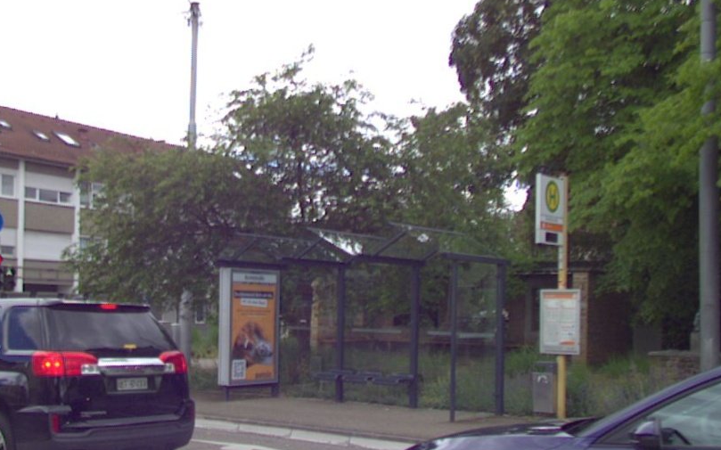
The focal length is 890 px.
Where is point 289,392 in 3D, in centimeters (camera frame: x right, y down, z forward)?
(-149, 336, 1823)

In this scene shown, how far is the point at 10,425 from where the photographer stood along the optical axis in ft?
22.5

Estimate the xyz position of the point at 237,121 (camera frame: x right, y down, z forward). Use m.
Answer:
(-2.51, -2.03, 18.05)

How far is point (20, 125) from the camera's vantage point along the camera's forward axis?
48210 mm

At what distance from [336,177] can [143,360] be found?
10022 millimetres

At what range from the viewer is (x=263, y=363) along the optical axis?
15.8m

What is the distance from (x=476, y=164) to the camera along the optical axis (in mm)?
19507

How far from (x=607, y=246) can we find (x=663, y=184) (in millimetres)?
17507

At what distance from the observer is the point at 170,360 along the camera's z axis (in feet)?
25.4

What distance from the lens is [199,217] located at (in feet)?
57.0

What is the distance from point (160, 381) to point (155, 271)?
35.1 ft

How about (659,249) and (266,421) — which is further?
(659,249)

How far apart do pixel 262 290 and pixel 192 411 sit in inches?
322

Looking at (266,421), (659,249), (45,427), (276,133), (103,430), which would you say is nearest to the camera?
(45,427)

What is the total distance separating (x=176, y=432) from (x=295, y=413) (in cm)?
738

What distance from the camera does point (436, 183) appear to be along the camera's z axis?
20048 mm

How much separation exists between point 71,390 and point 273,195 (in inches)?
430

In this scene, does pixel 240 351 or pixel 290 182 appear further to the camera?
pixel 290 182

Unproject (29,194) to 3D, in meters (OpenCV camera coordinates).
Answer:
(-16.79, -1.60, 43.62)

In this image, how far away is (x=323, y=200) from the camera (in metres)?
17.9

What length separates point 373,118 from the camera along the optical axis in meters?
17.3

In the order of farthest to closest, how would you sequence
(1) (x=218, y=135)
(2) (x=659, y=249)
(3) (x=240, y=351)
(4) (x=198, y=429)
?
(2) (x=659, y=249)
(1) (x=218, y=135)
(3) (x=240, y=351)
(4) (x=198, y=429)

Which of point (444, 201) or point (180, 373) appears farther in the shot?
point (444, 201)
